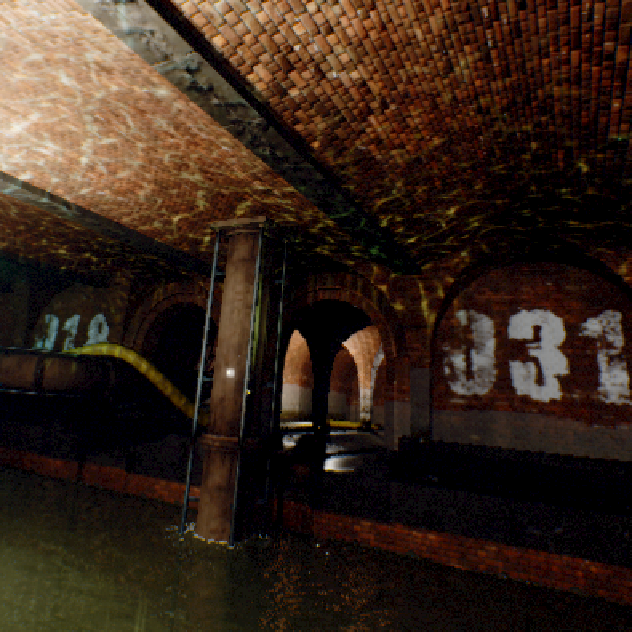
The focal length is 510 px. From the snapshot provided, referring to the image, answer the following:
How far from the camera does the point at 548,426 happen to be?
11.6m

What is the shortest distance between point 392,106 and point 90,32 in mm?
3436

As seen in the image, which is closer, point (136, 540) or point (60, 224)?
point (60, 224)

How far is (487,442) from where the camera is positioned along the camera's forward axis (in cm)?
1201

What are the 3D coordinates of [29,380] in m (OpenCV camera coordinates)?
(-7.53, 1.60, 13.27)

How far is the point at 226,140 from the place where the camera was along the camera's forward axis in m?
6.55

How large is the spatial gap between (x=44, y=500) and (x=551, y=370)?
518 inches

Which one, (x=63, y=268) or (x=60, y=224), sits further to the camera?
(x=63, y=268)

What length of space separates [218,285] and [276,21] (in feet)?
34.7

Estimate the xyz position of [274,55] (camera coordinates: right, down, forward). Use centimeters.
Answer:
(-42, -264, 480)

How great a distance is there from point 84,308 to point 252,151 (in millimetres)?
14146

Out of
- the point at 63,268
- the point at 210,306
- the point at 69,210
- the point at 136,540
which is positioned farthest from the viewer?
the point at 63,268

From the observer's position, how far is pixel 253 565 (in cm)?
1157

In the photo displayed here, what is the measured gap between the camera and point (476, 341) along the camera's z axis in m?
12.4

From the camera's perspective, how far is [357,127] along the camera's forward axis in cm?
622

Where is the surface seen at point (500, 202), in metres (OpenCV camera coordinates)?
(3.11, -2.00, 8.81)

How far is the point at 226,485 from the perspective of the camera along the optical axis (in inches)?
384

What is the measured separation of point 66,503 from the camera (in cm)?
1380

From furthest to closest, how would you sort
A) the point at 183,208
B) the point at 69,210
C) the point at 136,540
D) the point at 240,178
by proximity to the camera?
1. the point at 136,540
2. the point at 183,208
3. the point at 69,210
4. the point at 240,178

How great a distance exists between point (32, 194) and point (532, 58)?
308 inches

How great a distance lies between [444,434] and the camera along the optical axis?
40.7 feet

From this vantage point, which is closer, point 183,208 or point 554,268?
point 183,208

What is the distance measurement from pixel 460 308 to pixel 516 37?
27.6ft
